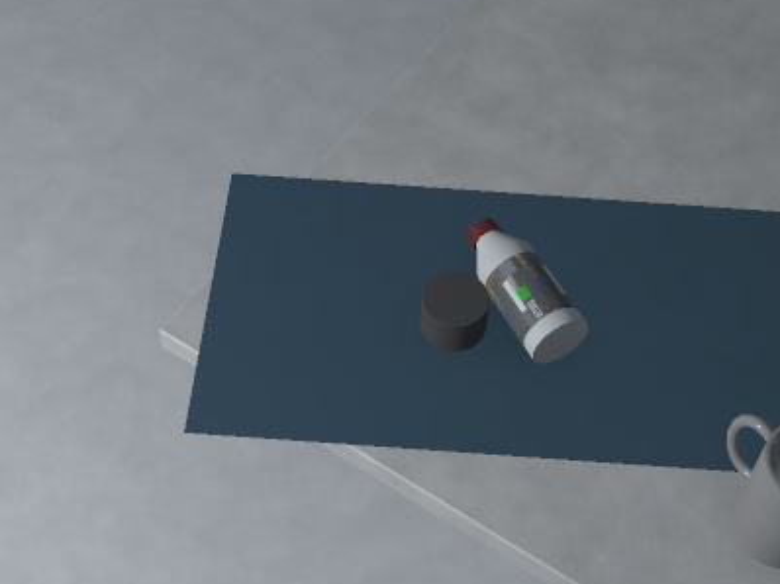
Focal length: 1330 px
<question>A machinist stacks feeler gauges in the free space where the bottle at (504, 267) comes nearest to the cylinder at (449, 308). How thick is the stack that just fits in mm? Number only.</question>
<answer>6</answer>
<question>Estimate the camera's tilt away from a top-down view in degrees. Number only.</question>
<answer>36</answer>
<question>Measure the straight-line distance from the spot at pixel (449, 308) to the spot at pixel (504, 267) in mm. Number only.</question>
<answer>61</answer>
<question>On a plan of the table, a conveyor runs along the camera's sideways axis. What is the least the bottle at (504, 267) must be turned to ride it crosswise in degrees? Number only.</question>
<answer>29</answer>
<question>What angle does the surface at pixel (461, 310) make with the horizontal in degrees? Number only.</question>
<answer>0</answer>
